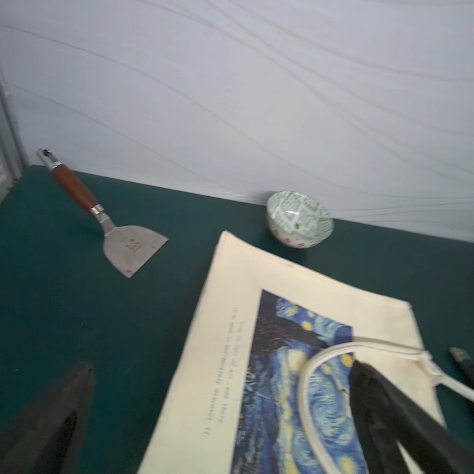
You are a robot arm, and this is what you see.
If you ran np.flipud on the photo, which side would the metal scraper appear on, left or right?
left
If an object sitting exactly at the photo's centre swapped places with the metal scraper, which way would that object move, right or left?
left
